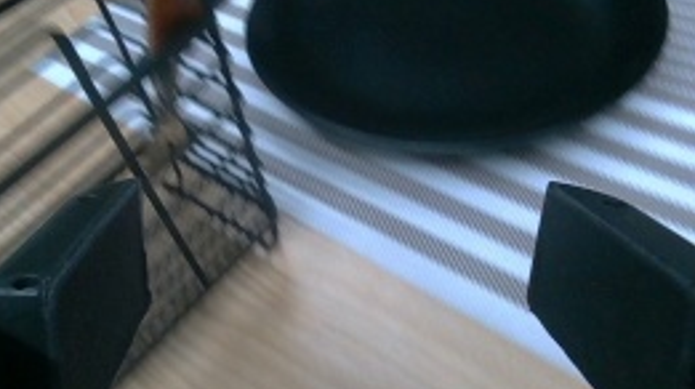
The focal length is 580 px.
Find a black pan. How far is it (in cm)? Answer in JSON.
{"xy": [456, 25], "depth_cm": 32.0}
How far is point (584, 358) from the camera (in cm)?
8.9
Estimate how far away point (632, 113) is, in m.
0.275
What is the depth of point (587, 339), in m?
0.088
